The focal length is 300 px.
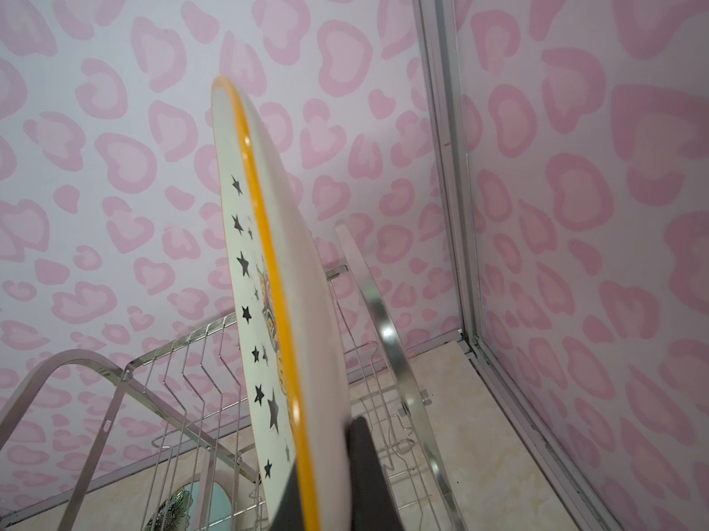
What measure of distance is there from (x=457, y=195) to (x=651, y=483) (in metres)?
0.373

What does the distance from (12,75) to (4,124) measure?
56 millimetres

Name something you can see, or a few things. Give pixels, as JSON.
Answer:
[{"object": "star-and-cat plate", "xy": [274, 275]}]

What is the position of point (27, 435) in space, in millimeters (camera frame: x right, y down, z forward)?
(-661, 321, 549)

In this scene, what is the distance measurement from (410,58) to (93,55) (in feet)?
1.190

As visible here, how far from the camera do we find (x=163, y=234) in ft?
1.375

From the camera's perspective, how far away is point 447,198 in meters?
0.472

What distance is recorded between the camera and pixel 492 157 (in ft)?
1.248

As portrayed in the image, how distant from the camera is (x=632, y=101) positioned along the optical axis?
0.704ft

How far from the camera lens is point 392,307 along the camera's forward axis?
59.1 cm

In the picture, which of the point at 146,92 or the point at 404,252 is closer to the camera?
the point at 146,92

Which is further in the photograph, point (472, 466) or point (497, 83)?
point (472, 466)

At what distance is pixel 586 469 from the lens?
0.456 m

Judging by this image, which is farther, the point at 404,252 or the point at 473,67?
the point at 404,252

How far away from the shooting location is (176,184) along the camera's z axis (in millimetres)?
390

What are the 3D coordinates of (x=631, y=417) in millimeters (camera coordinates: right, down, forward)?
(288, 149, 332)

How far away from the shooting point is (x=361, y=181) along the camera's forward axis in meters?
0.444

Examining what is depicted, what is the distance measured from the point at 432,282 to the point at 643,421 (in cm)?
31.8
